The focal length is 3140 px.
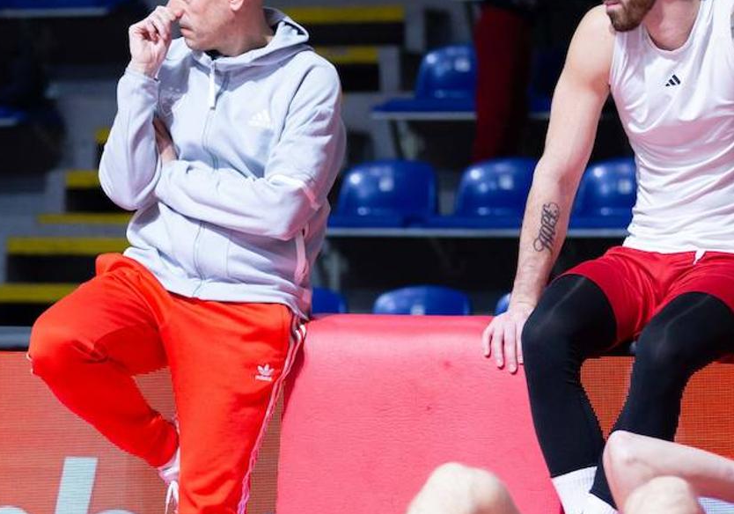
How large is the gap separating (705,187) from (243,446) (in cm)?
126

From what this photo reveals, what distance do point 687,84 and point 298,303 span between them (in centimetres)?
109

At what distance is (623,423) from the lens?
264 inches

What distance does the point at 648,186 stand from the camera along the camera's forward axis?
7703mm

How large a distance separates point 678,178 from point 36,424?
6.21ft

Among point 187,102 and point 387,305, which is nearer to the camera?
point 187,102

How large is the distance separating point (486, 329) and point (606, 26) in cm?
81

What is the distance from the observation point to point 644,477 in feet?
18.8

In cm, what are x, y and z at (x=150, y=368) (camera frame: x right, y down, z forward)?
(-53, 27, 772)

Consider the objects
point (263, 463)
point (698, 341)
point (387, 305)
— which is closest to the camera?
point (698, 341)

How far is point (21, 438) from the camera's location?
8306mm

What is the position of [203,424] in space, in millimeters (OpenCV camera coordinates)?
(-379, 390, 7287)

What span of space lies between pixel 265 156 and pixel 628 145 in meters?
7.82

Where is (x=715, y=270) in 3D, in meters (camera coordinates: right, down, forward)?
(0.79, 0.03, 7.15)

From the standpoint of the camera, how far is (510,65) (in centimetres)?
1452

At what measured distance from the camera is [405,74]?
55.2 feet

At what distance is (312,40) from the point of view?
57.3ft

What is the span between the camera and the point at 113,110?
16.9 m

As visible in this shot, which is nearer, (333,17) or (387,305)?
(387,305)

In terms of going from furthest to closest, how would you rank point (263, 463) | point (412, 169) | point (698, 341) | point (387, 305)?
point (412, 169) → point (387, 305) → point (263, 463) → point (698, 341)

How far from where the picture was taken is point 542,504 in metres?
7.37

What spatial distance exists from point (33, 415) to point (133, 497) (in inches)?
14.4
